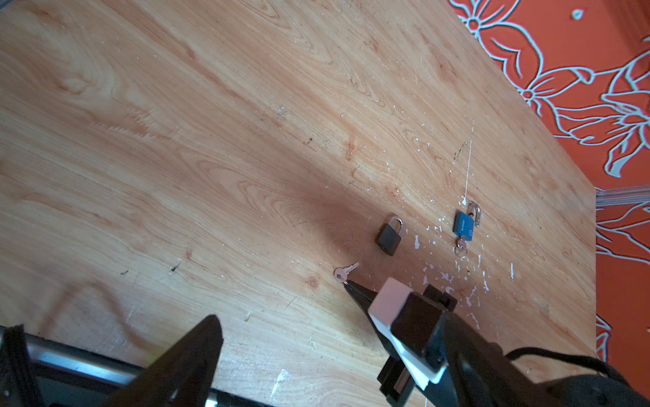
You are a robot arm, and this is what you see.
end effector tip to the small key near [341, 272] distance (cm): 19.6
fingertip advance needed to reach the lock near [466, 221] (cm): 26.3
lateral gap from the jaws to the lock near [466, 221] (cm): right: 23.4
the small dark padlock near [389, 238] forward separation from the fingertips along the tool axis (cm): 19.3
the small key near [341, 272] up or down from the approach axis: down
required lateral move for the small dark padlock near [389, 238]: right
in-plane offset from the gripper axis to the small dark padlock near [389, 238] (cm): right: 8.4, then down: 10.1
